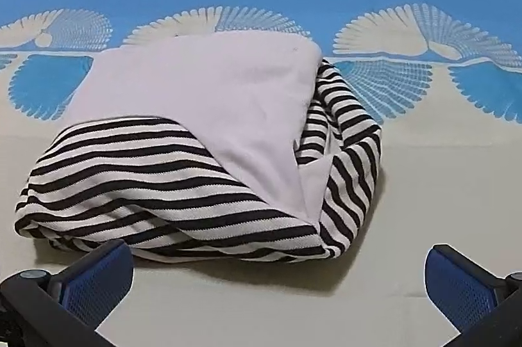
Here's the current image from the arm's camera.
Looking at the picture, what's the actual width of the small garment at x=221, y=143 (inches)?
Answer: Looks like 11.9 inches.
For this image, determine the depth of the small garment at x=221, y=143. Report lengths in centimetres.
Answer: About 38.7 centimetres.
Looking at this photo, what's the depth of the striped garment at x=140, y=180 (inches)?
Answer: I'd say 14.4 inches.
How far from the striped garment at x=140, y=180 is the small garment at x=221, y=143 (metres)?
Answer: I'd say 0.072 metres.
